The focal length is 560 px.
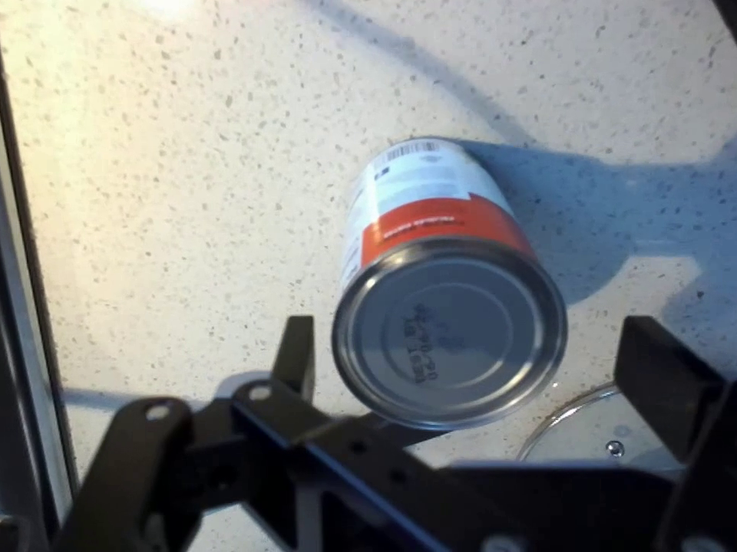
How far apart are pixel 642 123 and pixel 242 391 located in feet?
0.745

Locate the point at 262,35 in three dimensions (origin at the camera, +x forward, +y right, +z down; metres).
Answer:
(0.242, -0.046, -0.104)

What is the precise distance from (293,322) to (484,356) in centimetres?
6.4

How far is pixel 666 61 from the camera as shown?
0.245m

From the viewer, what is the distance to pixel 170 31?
0.242m

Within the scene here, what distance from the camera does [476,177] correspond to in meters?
0.220

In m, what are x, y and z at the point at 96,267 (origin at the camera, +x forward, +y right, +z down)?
(0.296, -0.144, -0.004)

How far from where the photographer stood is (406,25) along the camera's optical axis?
0.240m

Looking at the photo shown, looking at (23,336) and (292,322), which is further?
(23,336)

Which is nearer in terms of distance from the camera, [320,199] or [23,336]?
[320,199]

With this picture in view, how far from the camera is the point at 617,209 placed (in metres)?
0.278

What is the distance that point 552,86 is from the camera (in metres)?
0.251

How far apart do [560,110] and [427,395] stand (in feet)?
0.492

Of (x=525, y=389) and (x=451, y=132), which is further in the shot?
(x=451, y=132)

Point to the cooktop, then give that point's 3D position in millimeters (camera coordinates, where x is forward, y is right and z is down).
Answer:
(3, 231), at (269, -176, -22)

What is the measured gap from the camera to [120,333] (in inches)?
12.47

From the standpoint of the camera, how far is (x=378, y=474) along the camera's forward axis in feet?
0.279

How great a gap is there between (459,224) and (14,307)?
0.797 ft
